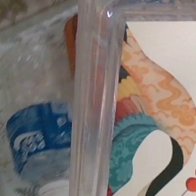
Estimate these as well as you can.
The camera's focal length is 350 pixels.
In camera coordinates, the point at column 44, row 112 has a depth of 31 cm.
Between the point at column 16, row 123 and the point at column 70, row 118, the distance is 4 cm.
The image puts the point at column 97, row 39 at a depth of 8 cm.
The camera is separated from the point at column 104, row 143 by 8 cm.
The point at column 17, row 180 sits 34 cm from the camera.
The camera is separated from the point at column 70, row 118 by 31 cm.
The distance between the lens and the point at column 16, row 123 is 31 cm.
